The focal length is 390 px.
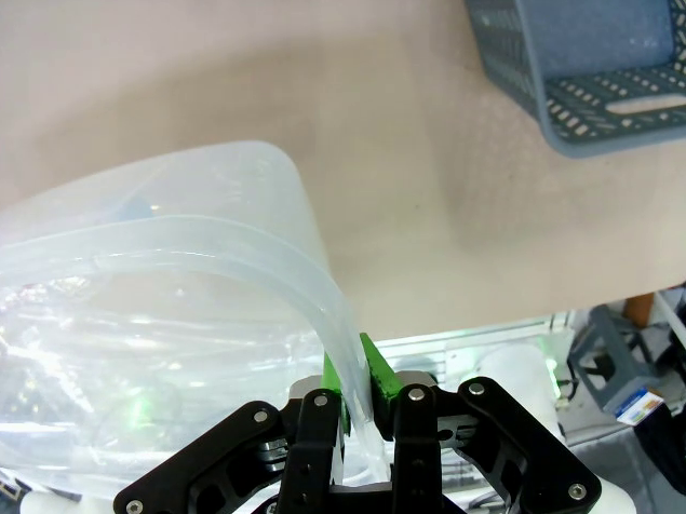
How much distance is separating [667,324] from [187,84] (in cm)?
218.8

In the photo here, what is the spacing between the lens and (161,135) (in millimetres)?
295

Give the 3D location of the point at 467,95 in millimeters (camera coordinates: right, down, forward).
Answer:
(96, -125, 275)

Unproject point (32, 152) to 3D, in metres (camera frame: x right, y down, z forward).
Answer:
(-0.311, -0.107, 0.296)

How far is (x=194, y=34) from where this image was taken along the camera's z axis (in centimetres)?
24.9

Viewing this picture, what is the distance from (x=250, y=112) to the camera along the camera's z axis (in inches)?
11.30

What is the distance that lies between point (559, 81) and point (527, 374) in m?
0.482

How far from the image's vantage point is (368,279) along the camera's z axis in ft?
1.232

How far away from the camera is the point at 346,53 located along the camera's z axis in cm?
26.1

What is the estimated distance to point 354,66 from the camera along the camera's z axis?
26.6cm

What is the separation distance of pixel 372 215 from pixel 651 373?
64.48 inches

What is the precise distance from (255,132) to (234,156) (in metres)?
0.025

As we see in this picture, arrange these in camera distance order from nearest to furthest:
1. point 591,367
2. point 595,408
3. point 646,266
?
point 646,266 → point 591,367 → point 595,408

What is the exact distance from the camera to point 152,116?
28.5cm

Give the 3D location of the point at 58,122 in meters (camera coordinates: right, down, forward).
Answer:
(-0.264, -0.127, 0.282)

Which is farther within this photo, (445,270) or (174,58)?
(445,270)

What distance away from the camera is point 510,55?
0.629ft

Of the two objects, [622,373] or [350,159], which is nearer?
[350,159]

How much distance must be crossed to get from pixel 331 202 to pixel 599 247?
280 mm

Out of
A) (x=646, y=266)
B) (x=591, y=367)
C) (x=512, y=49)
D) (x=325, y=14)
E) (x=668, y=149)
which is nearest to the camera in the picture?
(x=512, y=49)

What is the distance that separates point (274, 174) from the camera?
30.7cm

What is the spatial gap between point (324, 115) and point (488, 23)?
14.0 cm

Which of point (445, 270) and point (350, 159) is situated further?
point (445, 270)
